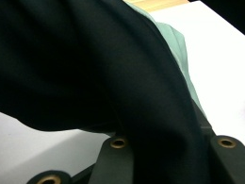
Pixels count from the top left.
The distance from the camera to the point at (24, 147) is 0.26 meters.
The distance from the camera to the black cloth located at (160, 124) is 0.07 meters.
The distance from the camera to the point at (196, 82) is 0.37 meters.
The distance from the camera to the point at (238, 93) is 0.36 meters.
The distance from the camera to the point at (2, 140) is 0.26 meters.
